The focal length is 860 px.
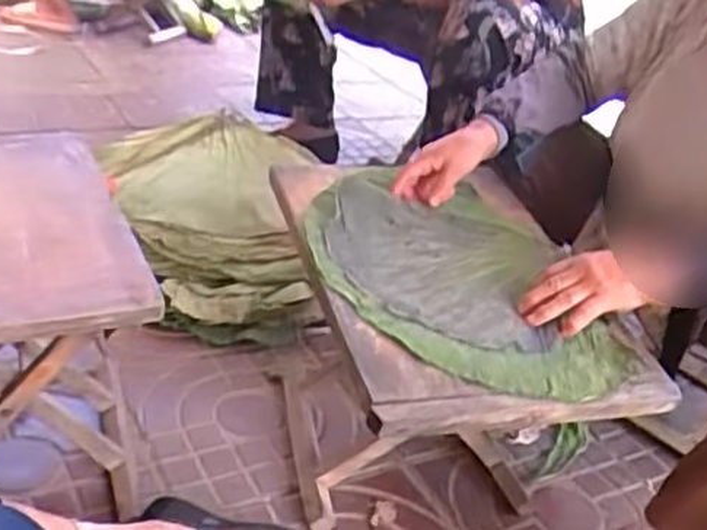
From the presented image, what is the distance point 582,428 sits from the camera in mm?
1258

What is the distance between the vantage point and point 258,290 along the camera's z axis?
1335mm

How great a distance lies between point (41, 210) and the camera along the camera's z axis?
95.8 centimetres

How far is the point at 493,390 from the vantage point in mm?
794

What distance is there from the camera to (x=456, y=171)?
1.054 meters

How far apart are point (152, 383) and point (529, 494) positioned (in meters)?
0.547

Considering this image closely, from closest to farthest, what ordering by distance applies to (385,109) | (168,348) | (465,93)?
(168,348) < (465,93) < (385,109)

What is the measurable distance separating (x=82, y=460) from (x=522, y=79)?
742mm

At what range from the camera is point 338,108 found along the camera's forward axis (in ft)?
8.206

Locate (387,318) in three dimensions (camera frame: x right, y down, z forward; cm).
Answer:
(3.4, 5.4, 86.7)

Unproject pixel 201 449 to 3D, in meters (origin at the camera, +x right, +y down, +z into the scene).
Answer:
(-0.200, 0.243, 1.127)

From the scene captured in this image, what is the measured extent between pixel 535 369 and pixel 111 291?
42.1cm

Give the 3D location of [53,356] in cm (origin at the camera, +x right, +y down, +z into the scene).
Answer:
(-30.9, 9.4, 87.7)

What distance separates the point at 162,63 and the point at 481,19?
1284 millimetres

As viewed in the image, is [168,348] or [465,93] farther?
[465,93]

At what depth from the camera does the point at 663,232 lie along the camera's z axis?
3.304ft

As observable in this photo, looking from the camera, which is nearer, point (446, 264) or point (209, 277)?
point (446, 264)

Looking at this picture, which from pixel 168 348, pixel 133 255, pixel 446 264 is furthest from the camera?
pixel 168 348

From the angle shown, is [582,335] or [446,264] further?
[446,264]

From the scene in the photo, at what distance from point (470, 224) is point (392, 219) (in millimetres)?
101

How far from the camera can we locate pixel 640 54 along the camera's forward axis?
1.097m

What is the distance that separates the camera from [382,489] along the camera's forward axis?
1117 millimetres

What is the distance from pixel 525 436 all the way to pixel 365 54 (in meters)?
1.460
